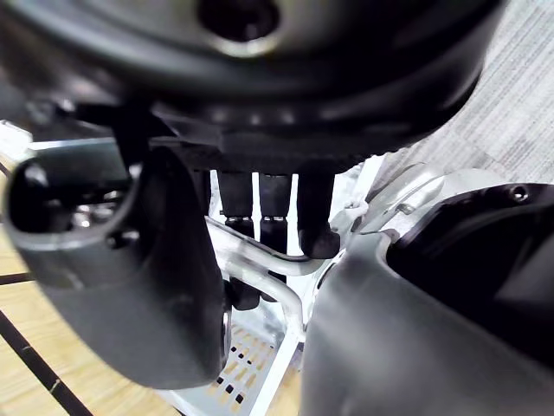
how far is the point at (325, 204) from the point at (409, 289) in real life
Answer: About 2.0 in apart.
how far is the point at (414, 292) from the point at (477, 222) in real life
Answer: About 2.6 in apart.
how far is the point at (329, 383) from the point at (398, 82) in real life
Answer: About 4.1 in apart.
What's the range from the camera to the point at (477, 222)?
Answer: Roughly 5.6 in.
